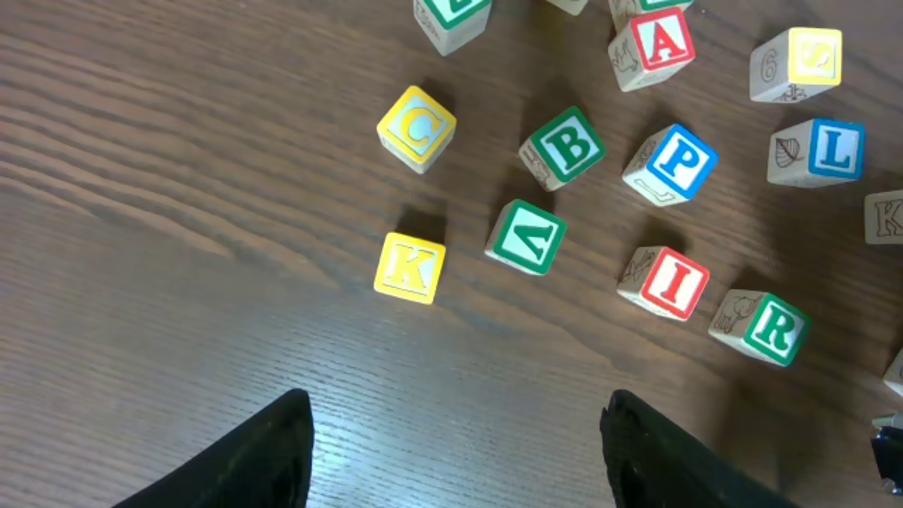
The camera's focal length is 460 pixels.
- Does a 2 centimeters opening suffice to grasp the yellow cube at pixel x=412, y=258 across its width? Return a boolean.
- false
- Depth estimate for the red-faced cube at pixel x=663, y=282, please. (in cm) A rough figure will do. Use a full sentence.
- In camera coordinates, the red-faced cube at pixel x=663, y=282 has a depth of 23 centimeters.
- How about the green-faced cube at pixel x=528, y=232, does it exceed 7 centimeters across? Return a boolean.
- false
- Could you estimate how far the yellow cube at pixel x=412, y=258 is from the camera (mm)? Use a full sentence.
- The yellow cube at pixel x=412, y=258 has a depth from the camera of 226 millimeters.
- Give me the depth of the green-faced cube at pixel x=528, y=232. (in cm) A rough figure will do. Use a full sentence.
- Relative to the camera, the green-faced cube at pixel x=528, y=232 sits at a depth of 23 centimeters.
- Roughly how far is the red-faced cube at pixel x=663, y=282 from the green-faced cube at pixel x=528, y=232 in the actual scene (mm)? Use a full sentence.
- distance from the red-faced cube at pixel x=663, y=282 to the green-faced cube at pixel x=528, y=232 is roughly 75 millimeters
